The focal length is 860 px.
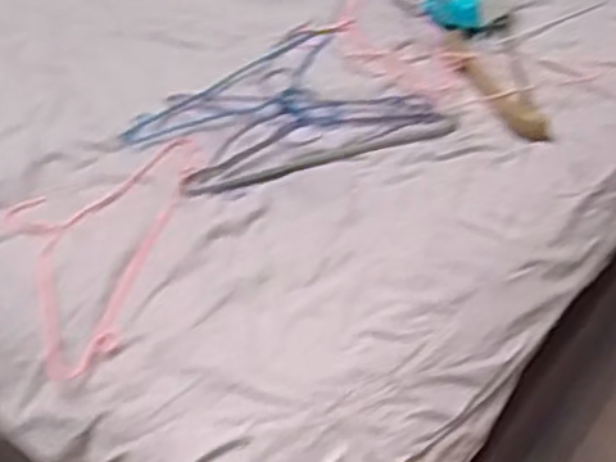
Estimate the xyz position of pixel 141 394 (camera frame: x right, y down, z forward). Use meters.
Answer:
(-0.181, 0.178, 0.940)

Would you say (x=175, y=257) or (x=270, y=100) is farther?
(x=270, y=100)

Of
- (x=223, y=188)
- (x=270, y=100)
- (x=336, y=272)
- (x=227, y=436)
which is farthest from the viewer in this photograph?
(x=270, y=100)

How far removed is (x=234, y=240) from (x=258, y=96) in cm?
28.6

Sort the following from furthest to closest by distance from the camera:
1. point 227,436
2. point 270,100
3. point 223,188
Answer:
point 270,100 > point 223,188 > point 227,436

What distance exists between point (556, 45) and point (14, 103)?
2.786 feet

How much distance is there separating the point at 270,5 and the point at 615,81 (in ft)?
1.883

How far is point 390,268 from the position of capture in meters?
1.048

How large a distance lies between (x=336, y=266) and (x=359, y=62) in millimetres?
434

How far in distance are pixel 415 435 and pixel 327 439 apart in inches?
3.83

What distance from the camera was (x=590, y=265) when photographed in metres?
1.129

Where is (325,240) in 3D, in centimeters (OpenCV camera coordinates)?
(2.2, 1.2, 107.7)

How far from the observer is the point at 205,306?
1.009 m

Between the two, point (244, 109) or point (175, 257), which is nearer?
point (175, 257)

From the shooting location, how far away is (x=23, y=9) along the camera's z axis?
1.462 metres

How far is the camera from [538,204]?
3.727 ft

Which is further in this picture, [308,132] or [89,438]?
[308,132]

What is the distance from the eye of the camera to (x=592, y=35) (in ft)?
4.538

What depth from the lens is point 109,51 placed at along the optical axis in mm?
1375

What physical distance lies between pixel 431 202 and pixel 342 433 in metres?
0.366

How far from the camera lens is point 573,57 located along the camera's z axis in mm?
1390

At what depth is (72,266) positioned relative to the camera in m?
1.049

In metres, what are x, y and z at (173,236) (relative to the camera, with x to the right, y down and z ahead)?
(-0.168, 0.008, 1.090)
